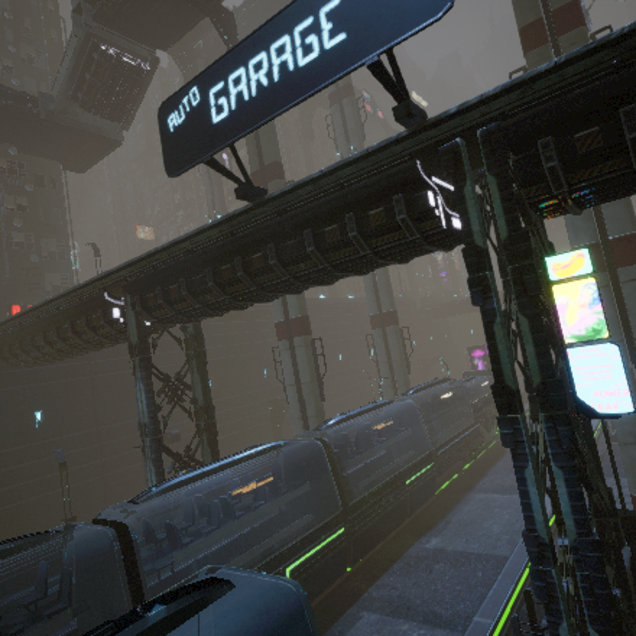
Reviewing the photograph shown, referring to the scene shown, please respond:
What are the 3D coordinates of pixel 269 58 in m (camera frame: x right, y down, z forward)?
(-0.99, -5.42, 9.43)

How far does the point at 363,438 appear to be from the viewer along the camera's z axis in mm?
20677

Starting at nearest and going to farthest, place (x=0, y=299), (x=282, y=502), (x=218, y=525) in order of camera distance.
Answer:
1. (x=218, y=525)
2. (x=282, y=502)
3. (x=0, y=299)

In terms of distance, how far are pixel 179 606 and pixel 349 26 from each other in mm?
9527

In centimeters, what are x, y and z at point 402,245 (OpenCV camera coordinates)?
(208, -180, 1118)

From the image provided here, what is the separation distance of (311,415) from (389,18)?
20.5m

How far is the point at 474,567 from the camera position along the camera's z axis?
18134 millimetres

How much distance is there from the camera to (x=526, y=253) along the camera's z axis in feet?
30.0

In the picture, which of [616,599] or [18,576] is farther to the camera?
[18,576]

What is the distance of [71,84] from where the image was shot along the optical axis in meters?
29.3

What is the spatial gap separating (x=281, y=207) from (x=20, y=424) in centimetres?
2196

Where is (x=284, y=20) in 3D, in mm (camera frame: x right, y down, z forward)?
(-677, -6046, 9156)

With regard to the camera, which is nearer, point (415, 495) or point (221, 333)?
point (415, 495)

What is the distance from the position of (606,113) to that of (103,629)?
425 inches

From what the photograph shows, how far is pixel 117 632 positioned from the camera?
5.52m

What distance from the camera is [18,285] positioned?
117 ft

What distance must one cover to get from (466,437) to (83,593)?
71.1ft

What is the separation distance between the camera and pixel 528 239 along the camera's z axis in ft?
30.0

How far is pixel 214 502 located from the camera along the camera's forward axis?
14205mm

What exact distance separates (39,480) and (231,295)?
1926 centimetres

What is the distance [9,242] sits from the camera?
35.9 meters

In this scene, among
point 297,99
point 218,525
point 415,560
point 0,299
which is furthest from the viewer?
point 0,299

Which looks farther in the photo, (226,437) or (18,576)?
(226,437)
